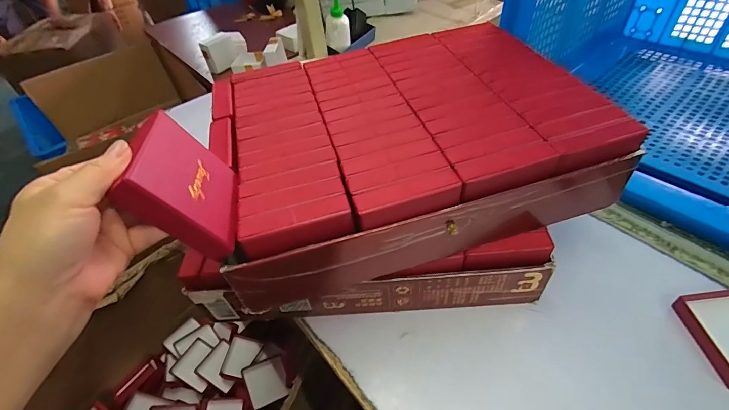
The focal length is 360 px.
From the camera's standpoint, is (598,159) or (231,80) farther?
(231,80)

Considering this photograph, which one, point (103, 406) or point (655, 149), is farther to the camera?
point (103, 406)

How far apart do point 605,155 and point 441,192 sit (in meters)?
0.16

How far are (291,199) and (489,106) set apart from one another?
22.5 centimetres

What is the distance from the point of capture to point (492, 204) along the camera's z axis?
31.4 centimetres

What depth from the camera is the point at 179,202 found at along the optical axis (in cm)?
26.0

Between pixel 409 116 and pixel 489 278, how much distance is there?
19.0cm

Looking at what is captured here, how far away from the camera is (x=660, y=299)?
398mm

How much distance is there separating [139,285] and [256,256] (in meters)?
0.86

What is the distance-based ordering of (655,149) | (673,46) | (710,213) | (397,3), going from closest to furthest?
(710,213), (655,149), (673,46), (397,3)

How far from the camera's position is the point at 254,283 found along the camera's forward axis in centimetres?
30.4

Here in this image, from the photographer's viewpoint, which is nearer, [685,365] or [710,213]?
[685,365]

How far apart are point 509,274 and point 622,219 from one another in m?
0.23

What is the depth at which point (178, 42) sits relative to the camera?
4.254 feet

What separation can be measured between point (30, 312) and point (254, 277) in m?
0.14

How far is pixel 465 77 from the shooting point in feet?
1.36

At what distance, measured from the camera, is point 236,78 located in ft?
1.53

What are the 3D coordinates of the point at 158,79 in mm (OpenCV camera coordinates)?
(-738, -448, 1326)

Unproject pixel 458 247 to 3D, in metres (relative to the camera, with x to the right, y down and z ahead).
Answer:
(0.093, 0.043, 0.354)

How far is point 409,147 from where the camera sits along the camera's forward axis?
0.33 metres

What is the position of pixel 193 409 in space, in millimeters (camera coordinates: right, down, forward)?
(-369, 443, 774)

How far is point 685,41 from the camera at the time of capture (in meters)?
0.75

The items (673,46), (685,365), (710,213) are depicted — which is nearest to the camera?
(685,365)
